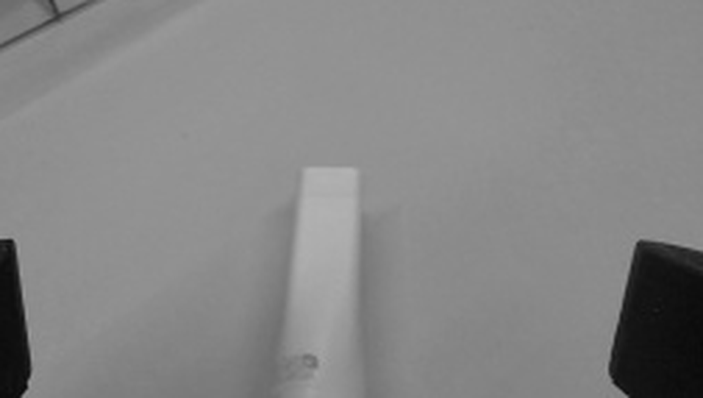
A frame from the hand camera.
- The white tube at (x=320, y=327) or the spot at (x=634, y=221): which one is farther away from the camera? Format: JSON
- {"result": "spot at (x=634, y=221)"}
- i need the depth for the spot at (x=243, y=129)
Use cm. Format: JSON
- {"result_cm": 22.6}
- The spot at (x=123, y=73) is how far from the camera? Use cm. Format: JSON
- {"result_cm": 24.6}
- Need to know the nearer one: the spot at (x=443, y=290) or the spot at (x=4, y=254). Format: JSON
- {"result": "spot at (x=4, y=254)"}
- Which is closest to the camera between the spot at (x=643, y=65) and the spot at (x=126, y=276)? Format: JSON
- {"result": "spot at (x=126, y=276)"}
